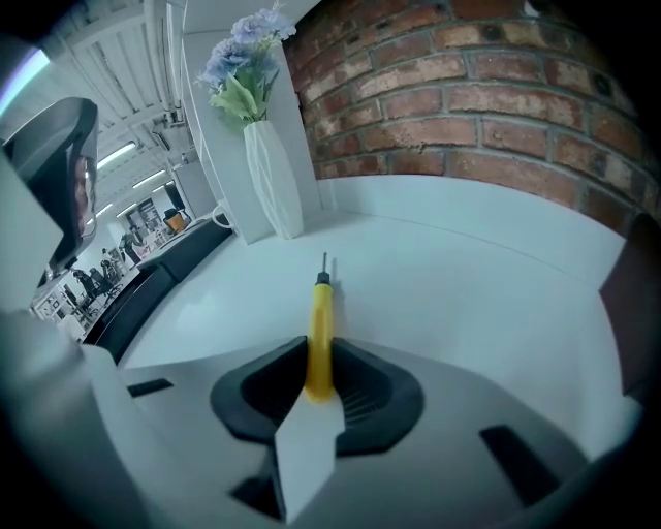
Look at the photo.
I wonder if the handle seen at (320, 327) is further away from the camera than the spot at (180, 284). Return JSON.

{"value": false}

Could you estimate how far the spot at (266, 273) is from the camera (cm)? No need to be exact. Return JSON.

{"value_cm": 22}

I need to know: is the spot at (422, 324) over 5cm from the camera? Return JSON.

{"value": true}

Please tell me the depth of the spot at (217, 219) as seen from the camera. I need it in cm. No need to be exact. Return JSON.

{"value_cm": 38}

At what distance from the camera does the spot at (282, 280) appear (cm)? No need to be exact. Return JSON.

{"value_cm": 20}

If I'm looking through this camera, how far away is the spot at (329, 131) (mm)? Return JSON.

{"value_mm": 348}

